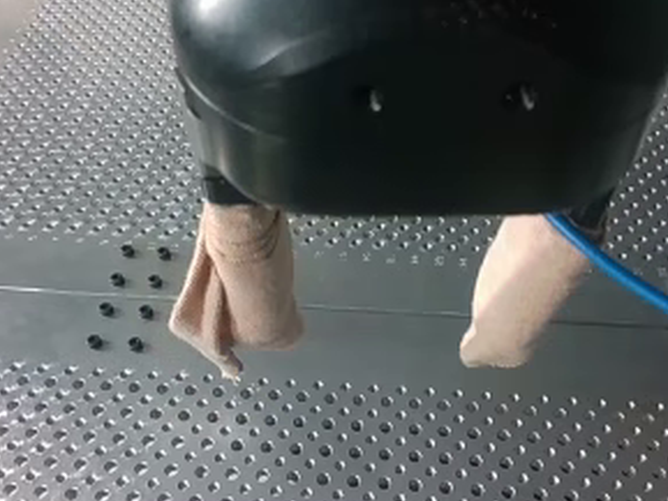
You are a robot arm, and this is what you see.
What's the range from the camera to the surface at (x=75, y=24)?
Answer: 819 mm, roughly.
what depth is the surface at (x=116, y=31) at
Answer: Roughly 808 mm.
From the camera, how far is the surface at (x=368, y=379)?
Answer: Maybe 506 mm.
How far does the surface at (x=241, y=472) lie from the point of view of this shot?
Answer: Close to 459 mm.
